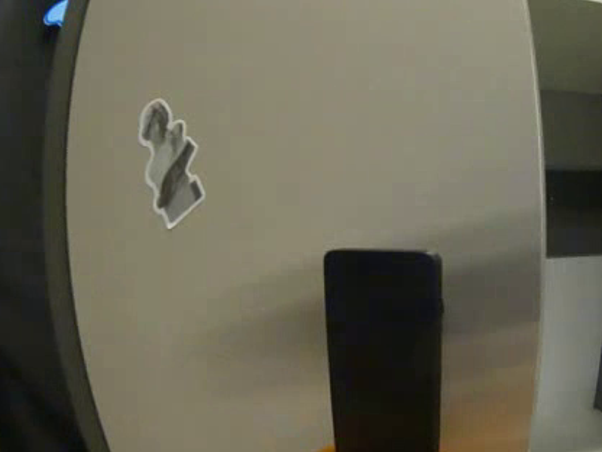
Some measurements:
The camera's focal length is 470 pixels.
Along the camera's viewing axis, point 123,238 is 7.8 inches out.
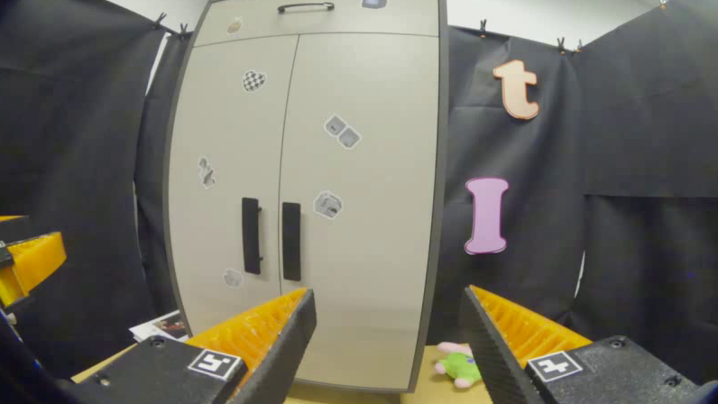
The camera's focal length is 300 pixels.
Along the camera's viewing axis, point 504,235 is 39.0 inches out.
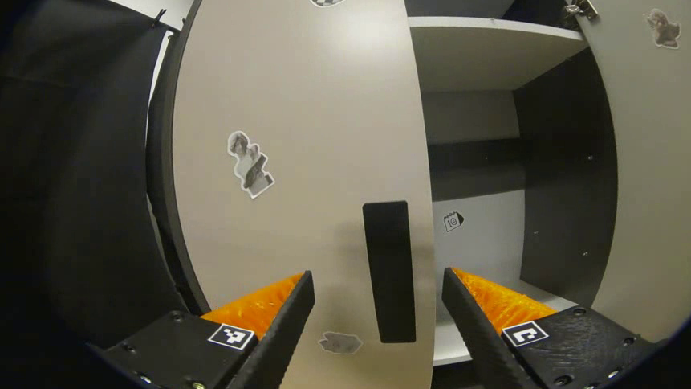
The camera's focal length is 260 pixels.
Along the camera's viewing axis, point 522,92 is 14.1 inches out.
